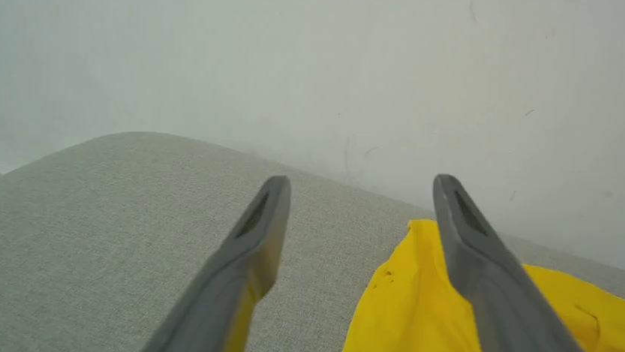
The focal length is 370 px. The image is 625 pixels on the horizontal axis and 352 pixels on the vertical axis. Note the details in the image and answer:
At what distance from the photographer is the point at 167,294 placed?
0.883 feet

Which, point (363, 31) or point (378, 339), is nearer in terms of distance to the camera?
point (378, 339)

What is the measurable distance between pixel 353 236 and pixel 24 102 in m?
0.746

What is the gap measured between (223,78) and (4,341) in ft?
1.446

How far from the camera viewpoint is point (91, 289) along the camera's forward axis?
26.9 cm

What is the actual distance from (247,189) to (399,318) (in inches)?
8.44

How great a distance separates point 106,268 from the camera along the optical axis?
0.935 feet

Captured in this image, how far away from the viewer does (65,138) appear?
0.779 metres

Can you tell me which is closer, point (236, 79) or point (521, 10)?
point (521, 10)

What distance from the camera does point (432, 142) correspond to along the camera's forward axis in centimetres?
52.9

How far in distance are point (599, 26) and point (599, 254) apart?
0.342m

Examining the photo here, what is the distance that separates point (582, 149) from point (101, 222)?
1.822 ft

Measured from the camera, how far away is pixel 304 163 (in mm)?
620

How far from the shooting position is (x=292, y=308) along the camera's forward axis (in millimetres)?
268

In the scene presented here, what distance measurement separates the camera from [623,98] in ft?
1.340

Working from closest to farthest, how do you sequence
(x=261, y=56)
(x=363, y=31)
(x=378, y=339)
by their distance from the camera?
(x=378, y=339) < (x=363, y=31) < (x=261, y=56)

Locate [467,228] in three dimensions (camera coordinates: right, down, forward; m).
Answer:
(0.035, 0.012, 0.081)

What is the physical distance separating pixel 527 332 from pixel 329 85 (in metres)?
0.511

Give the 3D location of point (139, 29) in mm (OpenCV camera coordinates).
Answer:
(-275, -234, 611)

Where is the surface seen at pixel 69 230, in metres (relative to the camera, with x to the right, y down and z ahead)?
(-0.184, 0.040, 0.317)

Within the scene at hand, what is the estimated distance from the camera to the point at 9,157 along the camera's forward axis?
86.4cm

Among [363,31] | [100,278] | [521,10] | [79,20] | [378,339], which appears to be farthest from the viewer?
[79,20]

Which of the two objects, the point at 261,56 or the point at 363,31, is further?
the point at 261,56
